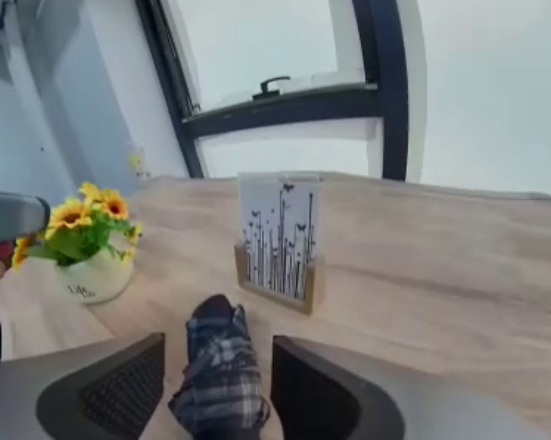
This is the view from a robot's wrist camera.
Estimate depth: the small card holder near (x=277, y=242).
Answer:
That's 241 millimetres.
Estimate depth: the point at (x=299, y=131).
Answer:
That's 827 millimetres.
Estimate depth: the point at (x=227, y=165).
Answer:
That's 1047 millimetres.
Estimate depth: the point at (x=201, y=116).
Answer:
That's 929 millimetres.
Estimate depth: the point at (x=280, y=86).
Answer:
That's 790 millimetres.
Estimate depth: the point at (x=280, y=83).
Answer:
That's 784 millimetres.
